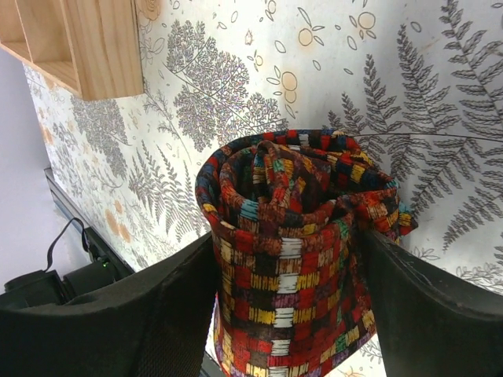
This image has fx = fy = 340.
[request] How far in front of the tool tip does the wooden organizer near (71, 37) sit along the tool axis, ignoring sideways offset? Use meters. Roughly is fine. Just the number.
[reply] 0.15
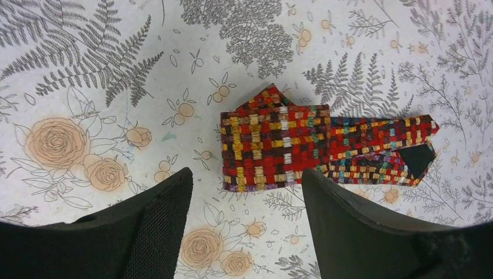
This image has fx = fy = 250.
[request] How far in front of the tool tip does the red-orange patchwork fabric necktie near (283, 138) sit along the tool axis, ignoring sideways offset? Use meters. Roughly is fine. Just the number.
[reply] 0.04
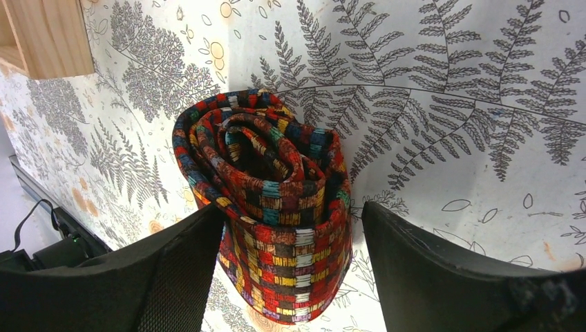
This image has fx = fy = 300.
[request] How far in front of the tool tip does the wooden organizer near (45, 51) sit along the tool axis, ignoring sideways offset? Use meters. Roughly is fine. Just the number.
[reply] 0.15
